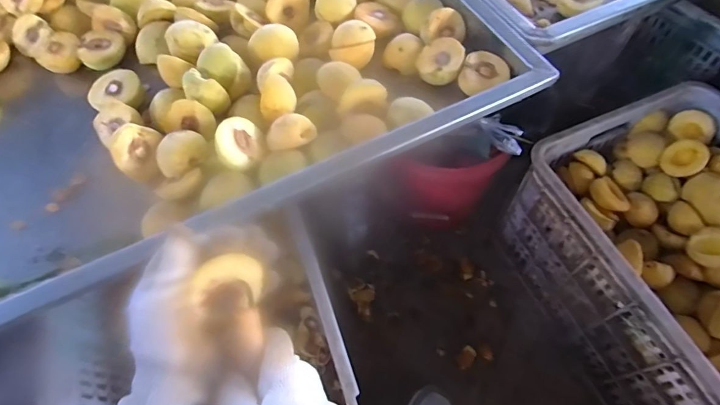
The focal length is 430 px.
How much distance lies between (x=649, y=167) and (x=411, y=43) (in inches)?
18.29

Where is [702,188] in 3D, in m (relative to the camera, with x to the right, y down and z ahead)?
(0.531, -0.021, 0.671)

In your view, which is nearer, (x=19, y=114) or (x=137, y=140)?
(x=137, y=140)

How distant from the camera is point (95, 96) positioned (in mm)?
547

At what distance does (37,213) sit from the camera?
19.58 inches

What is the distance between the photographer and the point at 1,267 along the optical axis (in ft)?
1.509

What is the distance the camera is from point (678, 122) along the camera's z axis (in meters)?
0.746

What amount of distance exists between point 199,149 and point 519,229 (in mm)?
587

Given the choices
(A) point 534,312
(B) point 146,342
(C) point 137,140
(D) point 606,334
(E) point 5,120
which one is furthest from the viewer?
(A) point 534,312

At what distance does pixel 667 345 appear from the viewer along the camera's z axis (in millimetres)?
543

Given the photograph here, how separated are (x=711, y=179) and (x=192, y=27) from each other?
2.590 feet

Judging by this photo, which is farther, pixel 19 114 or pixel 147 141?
pixel 19 114

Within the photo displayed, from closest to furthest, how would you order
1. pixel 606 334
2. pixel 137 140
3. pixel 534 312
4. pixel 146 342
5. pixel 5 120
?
pixel 146 342 < pixel 137 140 < pixel 5 120 < pixel 606 334 < pixel 534 312

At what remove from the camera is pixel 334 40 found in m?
0.570

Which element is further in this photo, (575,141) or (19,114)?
(575,141)

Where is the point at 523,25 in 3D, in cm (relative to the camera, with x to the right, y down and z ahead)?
(20.8, -22.6, 55.2)

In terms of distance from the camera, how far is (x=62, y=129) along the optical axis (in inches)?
22.45

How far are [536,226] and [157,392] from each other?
652 millimetres

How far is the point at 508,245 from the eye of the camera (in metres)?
0.848

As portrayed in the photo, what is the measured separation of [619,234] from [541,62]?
34.7cm

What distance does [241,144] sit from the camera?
477 millimetres

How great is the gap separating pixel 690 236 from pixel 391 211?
46.2 centimetres

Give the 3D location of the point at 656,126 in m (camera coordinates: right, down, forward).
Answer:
(0.510, -0.131, 0.744)
